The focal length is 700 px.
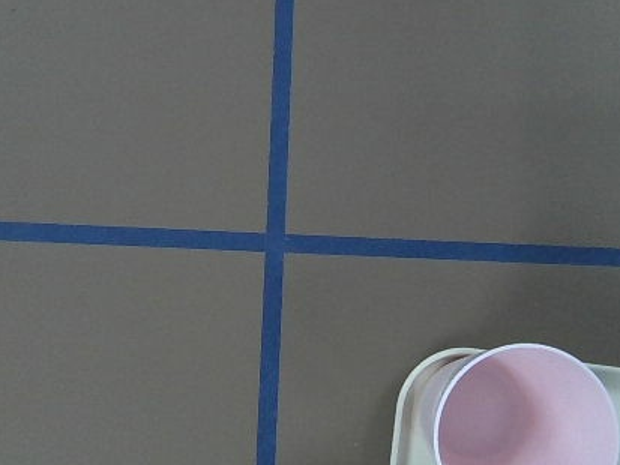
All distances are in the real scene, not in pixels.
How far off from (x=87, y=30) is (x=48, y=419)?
0.204 metres

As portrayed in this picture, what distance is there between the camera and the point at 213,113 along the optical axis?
37.5 cm

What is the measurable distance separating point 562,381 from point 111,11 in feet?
0.966

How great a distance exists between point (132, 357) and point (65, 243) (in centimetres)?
6.9

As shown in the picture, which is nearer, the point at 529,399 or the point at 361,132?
the point at 529,399

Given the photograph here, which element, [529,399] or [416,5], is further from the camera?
[416,5]

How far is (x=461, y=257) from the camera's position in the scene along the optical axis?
0.372m

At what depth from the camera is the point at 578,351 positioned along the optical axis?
36.9cm

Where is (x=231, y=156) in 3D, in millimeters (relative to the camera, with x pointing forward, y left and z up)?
(372, 41, 40)

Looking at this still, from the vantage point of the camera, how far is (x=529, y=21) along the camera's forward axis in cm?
39.1

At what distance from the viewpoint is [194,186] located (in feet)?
1.211

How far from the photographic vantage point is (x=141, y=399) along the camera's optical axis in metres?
0.353

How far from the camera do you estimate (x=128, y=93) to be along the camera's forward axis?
37.4cm

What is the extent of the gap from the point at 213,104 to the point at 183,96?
0.016m

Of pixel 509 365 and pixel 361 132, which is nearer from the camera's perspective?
pixel 509 365

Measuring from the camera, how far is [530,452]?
1.118ft

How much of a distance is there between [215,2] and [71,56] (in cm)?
8.2

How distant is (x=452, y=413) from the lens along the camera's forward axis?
14.03 inches

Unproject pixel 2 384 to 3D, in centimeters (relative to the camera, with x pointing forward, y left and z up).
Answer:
(35.1, 15.7, -7.8)

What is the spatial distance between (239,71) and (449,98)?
11.4 centimetres

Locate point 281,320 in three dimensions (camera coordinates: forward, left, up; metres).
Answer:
(0.362, 0.015, -0.046)
